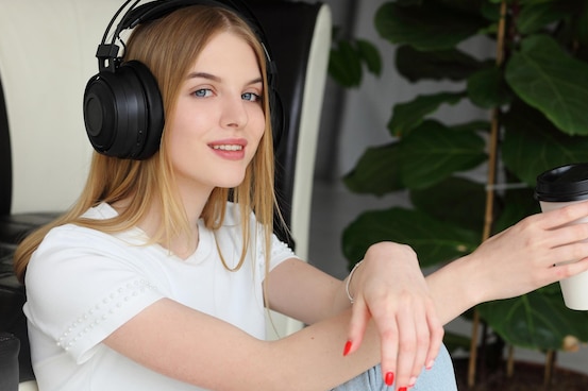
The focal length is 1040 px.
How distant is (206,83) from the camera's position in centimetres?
121

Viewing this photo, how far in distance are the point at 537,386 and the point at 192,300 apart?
1.18m

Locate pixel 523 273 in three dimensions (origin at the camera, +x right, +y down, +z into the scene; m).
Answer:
(0.23, 0.08, 1.02)

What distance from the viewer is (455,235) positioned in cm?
210

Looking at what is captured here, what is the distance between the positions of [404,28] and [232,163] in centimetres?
96

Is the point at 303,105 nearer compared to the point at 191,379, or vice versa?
the point at 191,379

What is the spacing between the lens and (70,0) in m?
2.14

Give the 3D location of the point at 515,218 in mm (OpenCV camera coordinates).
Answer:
(440, 46, 2068)

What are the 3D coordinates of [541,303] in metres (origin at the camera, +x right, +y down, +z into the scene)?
(0.48, 0.21, 2.02)

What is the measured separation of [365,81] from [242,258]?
4.07 metres

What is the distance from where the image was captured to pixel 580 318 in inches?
79.5

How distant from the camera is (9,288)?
1.43m

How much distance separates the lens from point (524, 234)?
1.02 metres

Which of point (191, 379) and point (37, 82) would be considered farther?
point (37, 82)

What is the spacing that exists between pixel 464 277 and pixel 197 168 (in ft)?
1.13

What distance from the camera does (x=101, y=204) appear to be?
1238 millimetres

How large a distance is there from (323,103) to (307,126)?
10.8ft

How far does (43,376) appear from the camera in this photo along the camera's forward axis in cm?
122

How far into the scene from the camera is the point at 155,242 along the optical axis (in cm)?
122

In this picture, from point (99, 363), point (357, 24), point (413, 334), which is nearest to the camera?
point (413, 334)

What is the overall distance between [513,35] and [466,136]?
0.73 ft

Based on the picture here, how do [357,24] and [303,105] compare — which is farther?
[357,24]

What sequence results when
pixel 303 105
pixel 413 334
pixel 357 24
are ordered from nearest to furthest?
1. pixel 413 334
2. pixel 303 105
3. pixel 357 24
